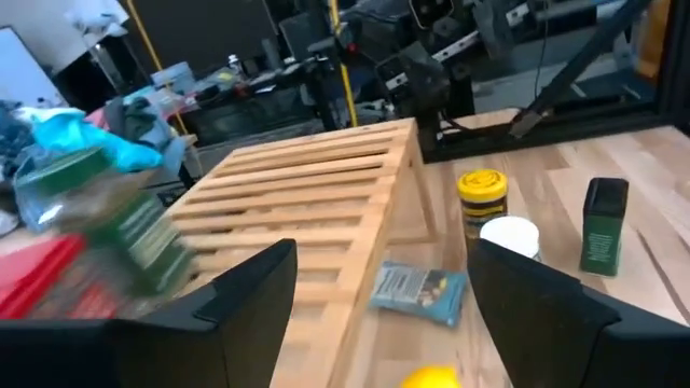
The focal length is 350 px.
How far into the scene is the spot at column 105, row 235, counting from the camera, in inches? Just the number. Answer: 7.9
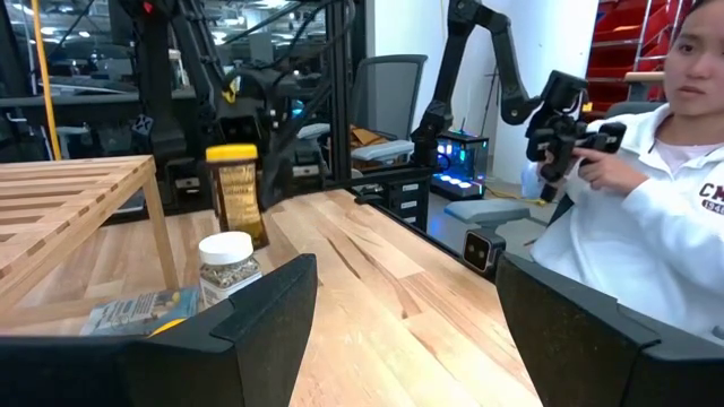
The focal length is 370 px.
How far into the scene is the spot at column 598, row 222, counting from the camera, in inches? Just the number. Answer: 21.7
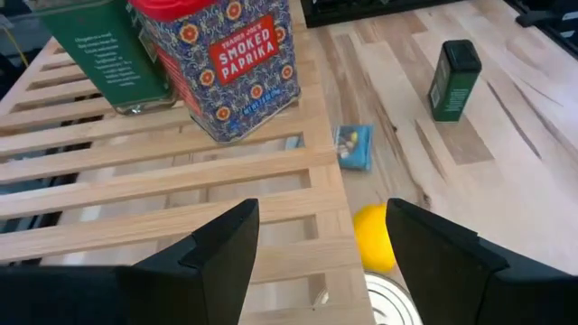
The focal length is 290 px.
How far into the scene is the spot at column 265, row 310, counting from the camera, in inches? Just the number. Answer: 10.9
